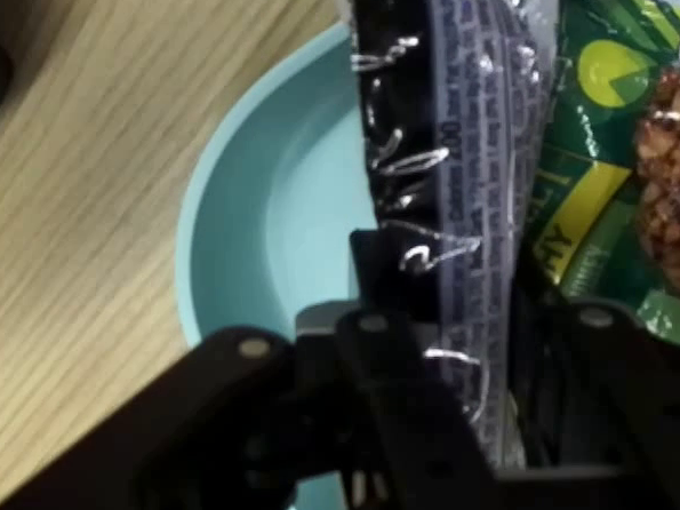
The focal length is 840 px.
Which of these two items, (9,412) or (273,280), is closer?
(273,280)

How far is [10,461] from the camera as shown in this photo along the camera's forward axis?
0.821 feet

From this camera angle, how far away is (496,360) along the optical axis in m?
0.150

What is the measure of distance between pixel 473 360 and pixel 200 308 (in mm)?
72

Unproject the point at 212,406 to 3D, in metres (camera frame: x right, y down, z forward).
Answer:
(-0.017, 0.019, 0.108)

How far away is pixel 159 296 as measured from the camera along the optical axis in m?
0.224

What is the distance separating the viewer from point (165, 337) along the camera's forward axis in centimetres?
22.9

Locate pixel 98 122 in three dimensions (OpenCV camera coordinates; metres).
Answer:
(-0.061, -0.033, 0.205)

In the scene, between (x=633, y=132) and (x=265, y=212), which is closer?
(x=633, y=132)

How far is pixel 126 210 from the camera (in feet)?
0.704

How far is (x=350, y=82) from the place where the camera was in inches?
7.53

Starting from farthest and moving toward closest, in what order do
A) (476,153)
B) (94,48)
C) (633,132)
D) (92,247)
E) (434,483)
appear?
1. (92,247)
2. (94,48)
3. (633,132)
4. (476,153)
5. (434,483)

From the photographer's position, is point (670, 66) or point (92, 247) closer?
point (670, 66)

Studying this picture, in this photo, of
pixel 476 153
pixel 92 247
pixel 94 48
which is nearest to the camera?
pixel 476 153

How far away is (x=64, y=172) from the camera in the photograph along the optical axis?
0.694 feet

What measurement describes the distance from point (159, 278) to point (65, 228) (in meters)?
0.028

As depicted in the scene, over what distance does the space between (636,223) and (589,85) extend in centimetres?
2.9

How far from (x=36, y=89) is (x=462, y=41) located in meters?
0.117

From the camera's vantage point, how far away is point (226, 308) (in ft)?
0.676

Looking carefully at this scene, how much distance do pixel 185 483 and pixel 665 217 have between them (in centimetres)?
11.1

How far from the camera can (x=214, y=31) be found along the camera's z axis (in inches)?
7.63

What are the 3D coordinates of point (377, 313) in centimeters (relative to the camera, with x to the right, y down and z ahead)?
(0.6, 0.9, 13.2)

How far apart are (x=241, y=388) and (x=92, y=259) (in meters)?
0.122
